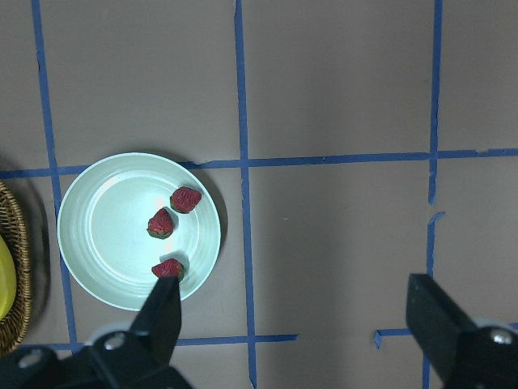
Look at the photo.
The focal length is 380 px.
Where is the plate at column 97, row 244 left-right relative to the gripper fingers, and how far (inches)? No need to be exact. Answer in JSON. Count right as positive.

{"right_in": -9}

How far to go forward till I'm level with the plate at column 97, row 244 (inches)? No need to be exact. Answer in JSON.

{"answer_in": 12}

